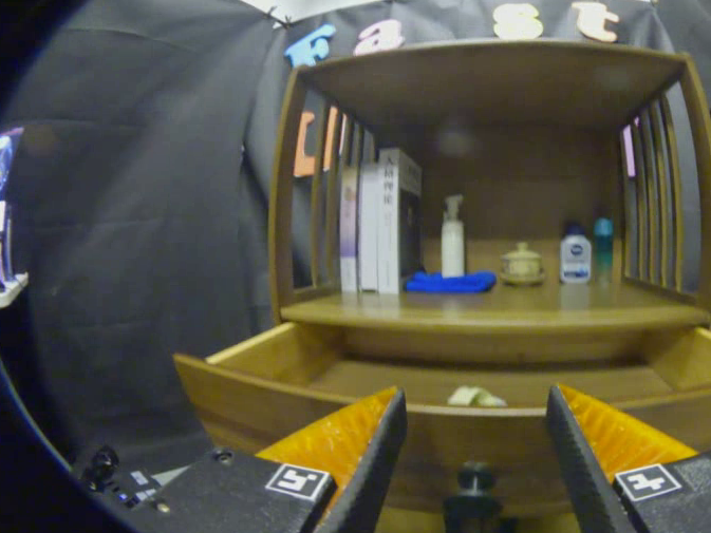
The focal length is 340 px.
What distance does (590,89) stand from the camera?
0.36 metres

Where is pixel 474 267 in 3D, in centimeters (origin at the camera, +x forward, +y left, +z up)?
(66.4, -24.2, -0.3)

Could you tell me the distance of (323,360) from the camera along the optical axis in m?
0.50

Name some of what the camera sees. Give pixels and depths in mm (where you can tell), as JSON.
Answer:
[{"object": "small lidded pot", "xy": [522, 263], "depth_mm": 550}, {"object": "countertop", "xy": [538, 306], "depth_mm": 385}, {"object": "dark knob", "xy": [474, 480]}, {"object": "pump bottle", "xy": [453, 238], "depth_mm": 632}, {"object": "blue cloth", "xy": [450, 285], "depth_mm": 544}, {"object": "pulled-out drawer", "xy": [490, 432]}]

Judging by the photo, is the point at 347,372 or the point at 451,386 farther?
the point at 347,372

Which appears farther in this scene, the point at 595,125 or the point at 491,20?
the point at 491,20

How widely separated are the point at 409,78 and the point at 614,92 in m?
0.33

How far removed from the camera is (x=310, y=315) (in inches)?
16.90

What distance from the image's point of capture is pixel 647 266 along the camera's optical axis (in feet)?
1.32

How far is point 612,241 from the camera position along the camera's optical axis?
0.50 m

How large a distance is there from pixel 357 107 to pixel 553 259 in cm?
51.5

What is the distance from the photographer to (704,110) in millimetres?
189

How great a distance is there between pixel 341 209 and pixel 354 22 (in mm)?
1226

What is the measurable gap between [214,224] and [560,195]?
1070 millimetres

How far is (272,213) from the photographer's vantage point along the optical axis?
0.44 m

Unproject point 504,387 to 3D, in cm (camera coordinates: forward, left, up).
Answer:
(37.9, -17.7, -18.2)

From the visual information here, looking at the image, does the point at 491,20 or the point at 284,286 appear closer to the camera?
the point at 284,286

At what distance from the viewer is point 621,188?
1.635 ft
